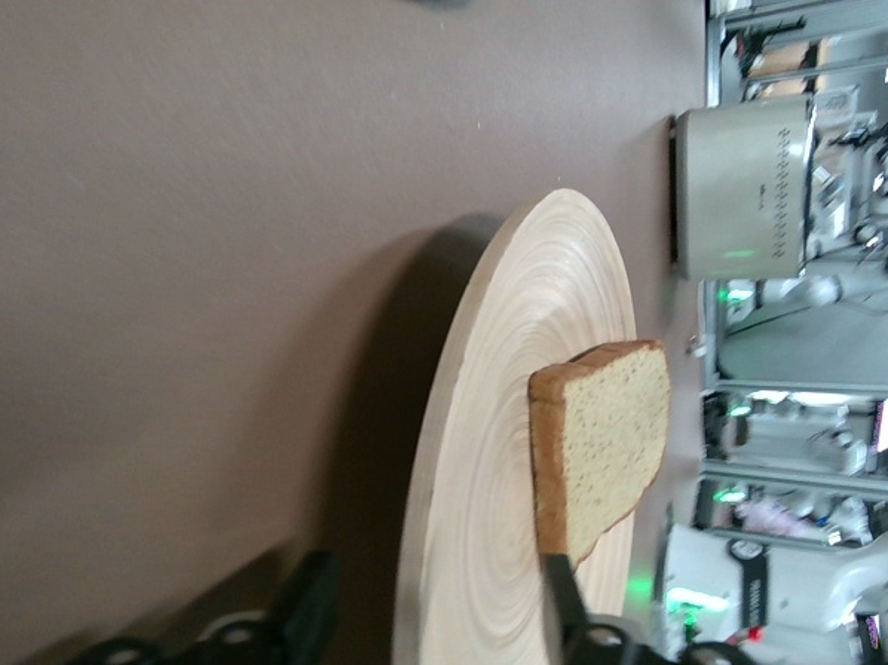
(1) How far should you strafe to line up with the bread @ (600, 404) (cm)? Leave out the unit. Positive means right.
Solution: 7.5
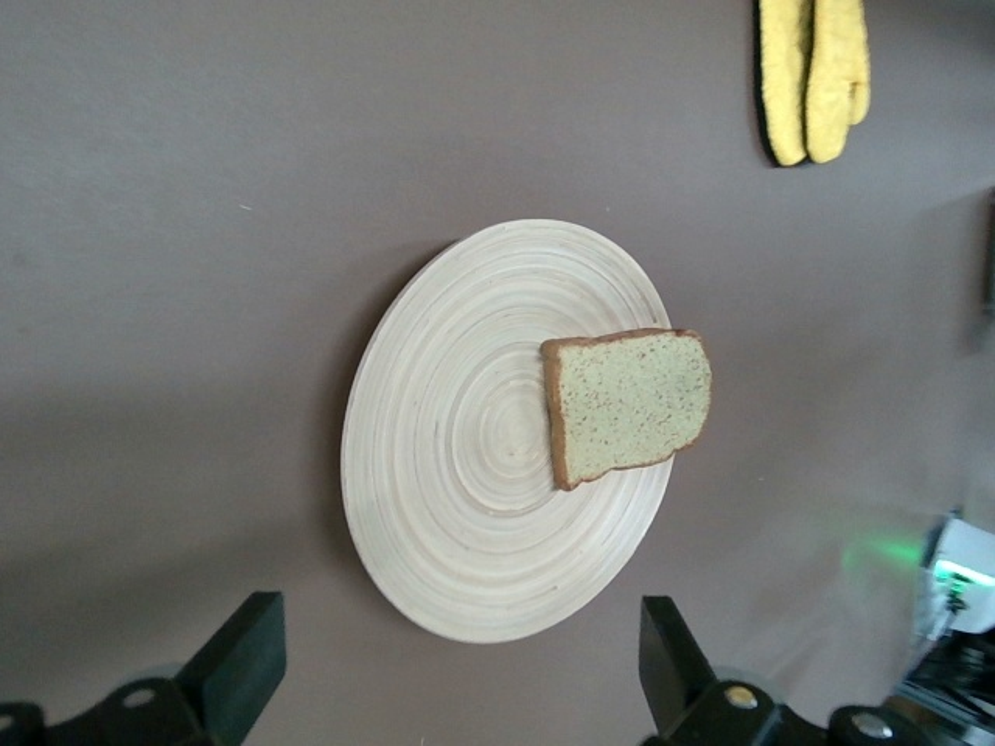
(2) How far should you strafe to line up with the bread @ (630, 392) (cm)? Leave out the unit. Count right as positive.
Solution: 10.8
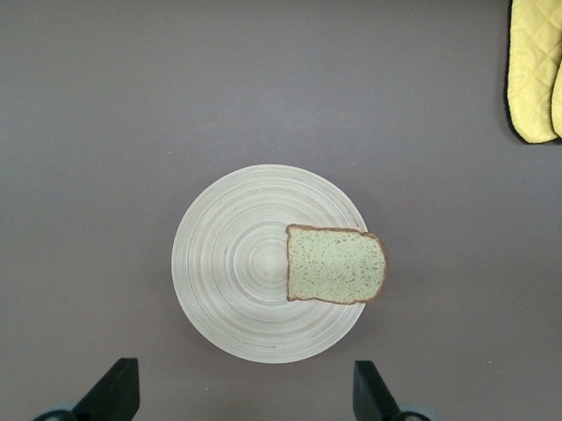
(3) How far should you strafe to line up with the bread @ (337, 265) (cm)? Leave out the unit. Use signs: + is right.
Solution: 10.5
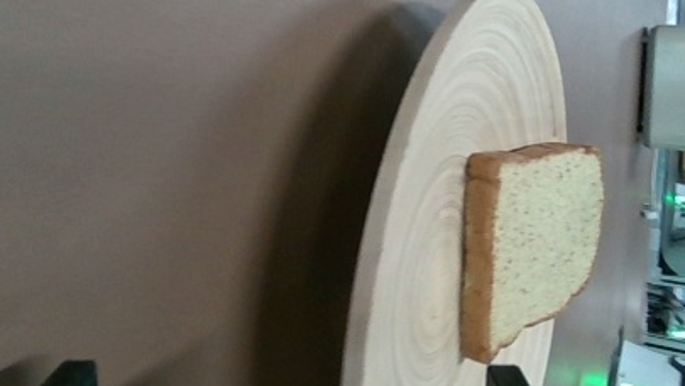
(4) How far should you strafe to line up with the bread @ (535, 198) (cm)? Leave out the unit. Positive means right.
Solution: 12.5
